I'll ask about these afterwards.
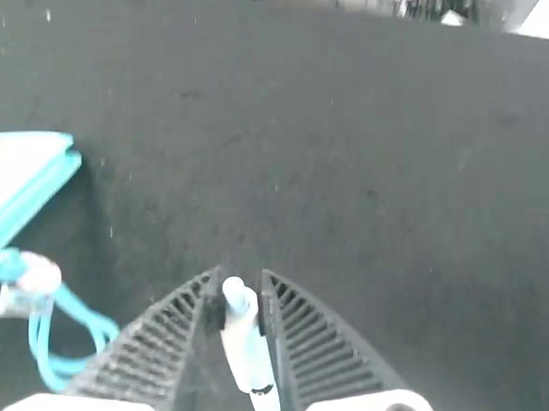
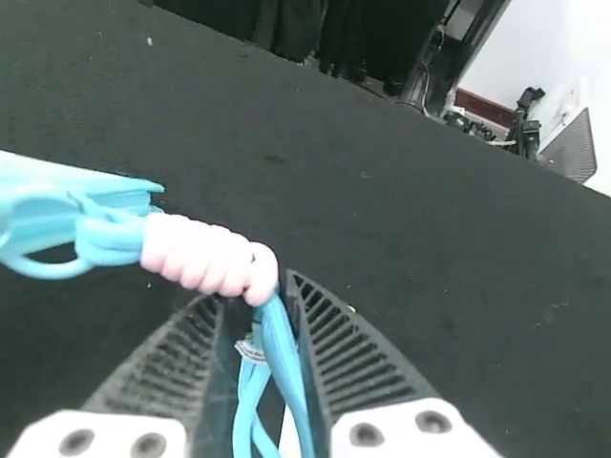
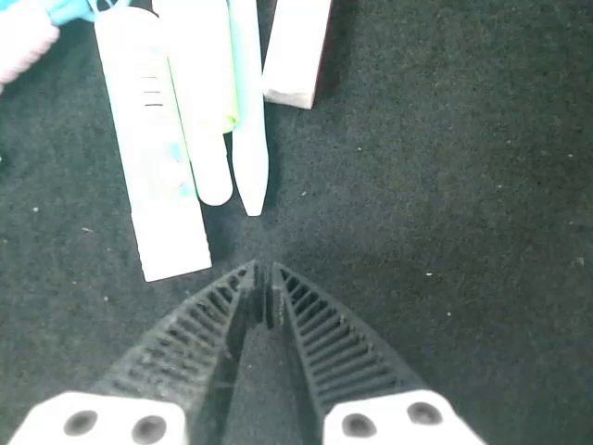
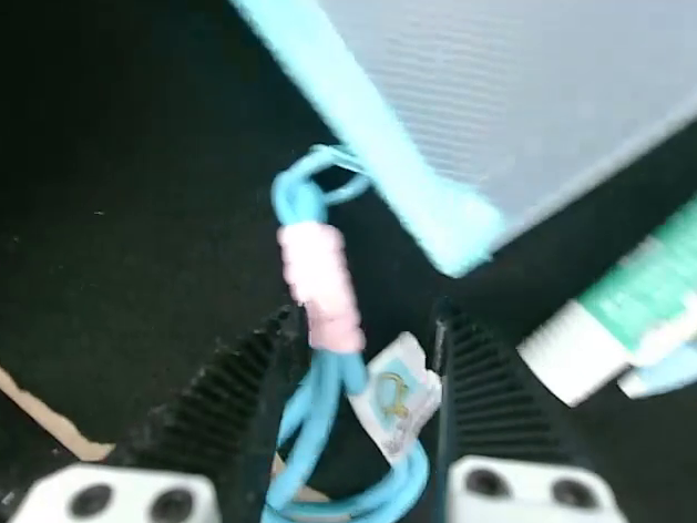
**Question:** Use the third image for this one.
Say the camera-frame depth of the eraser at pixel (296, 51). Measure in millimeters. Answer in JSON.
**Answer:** {"result_mm": 134}

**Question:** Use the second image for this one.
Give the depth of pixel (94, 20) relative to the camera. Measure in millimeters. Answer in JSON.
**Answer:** {"result_mm": 383}

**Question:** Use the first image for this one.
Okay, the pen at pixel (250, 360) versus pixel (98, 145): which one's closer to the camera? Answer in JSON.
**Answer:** {"result": "pen at pixel (250, 360)"}

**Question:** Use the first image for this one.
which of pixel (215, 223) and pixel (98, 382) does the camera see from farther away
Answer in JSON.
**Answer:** {"result": "pixel (215, 223)"}

